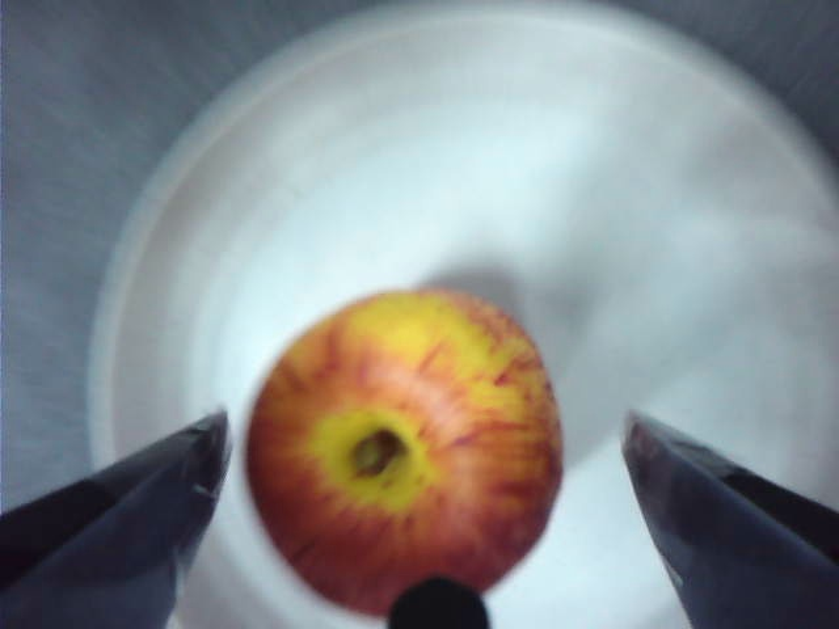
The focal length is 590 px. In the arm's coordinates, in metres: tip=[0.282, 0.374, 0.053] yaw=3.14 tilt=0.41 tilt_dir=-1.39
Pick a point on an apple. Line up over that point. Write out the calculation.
Apple: pixel (407, 439)
Where the gripper would land: (429, 426)
Gap right in the image ~ -0.002 m
Gap up in the image ~ 0.002 m
Image right, in the arm's axes = (cos(yaw), sin(yaw)) = (cos(3.14), sin(3.14)) = (-1.000, 0.002)
Image up, in the arm's axes = (-sin(yaw), cos(yaw)) = (-0.002, -1.000)
Move = gap right * image right + gap up * image up = -0.002 * (-1.000, 0.002) + 0.002 * (-0.002, -1.000) = (0.002, -0.002) m
New position = tip + move = (0.282, 0.374) + (0.002, -0.002) = (0.284, 0.372) m
Length of the move = sqrt(0.002**2 + (-0.002)**2) = 0.003 m
Lined up before the move (within 0.02 m)? 0.003 < 0.02, so yes
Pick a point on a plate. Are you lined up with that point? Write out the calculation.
Plate: pixel (560, 163)
Where the gripper would land: (429, 426)
Gap right in the image ~ 0.033 m
Gap up in the image ~ 0.069 m
Image right, in the arm's axes = (cos(yaw), sin(yaw)) = (cos(3.14), sin(3.14)) = (-1.000, 0.002)
Image up, in the arm's axes = (-sin(yaw), cos(yaw)) = (-0.002, -1.000)
Move = gap right * image right + gap up * image up = 0.033 * (-1.000, 0.002) + 0.069 * (-0.002, -1.000) = (-0.033, -0.069) m
New position = tip + move = (0.282, 0.374) + (-0.033, -0.069) = (0.249, 0.305) m
Length of the move = sqrt((-0.033)**2 + (-0.069)**2) = 0.076 m
Lined up (within 0.02 m)? 0.076 >= 0.02, so no
